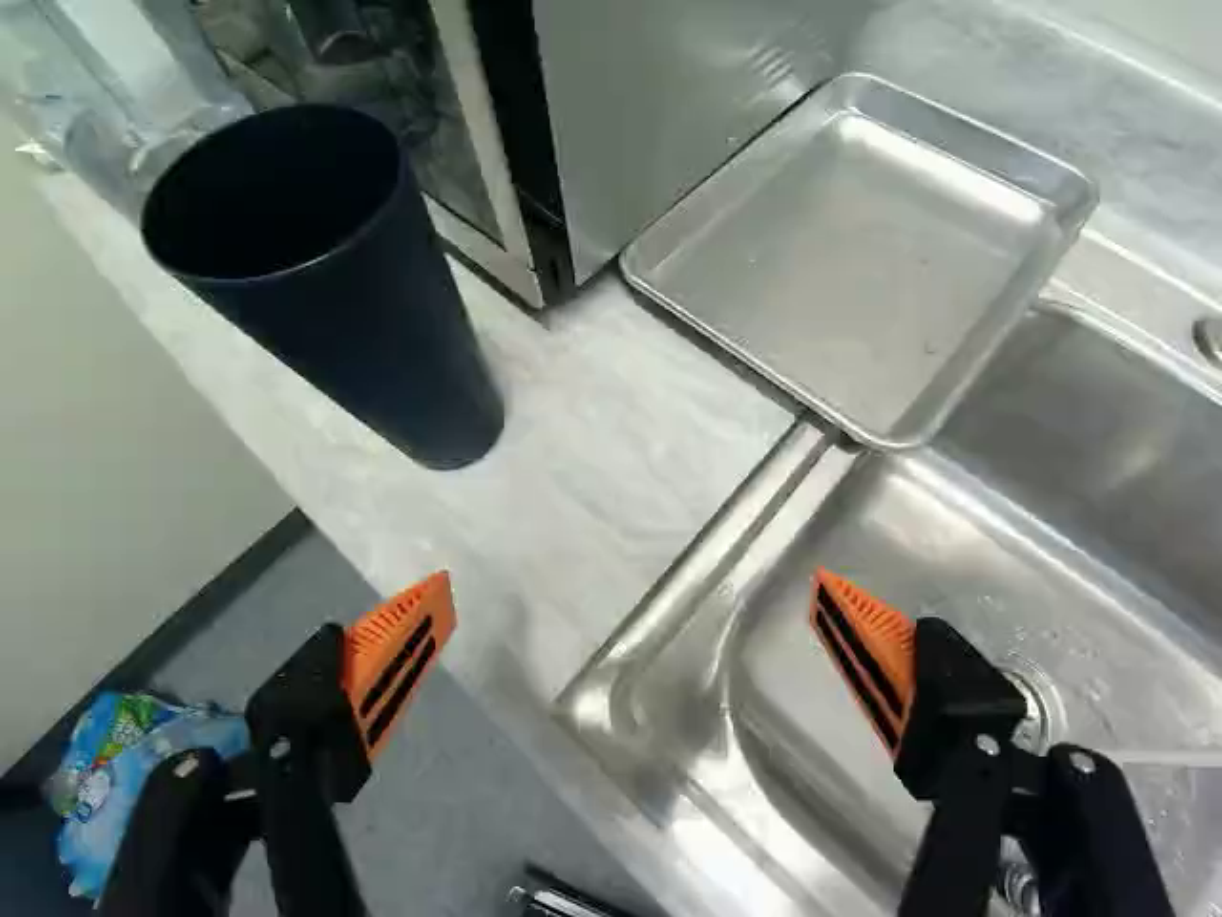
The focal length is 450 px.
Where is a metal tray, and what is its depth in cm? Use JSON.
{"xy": [862, 251], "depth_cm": 34.3}
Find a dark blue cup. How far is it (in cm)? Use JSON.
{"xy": [363, 287], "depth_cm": 15.2}
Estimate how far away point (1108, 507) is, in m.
0.39
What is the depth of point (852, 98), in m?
0.40
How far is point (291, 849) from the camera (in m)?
0.08
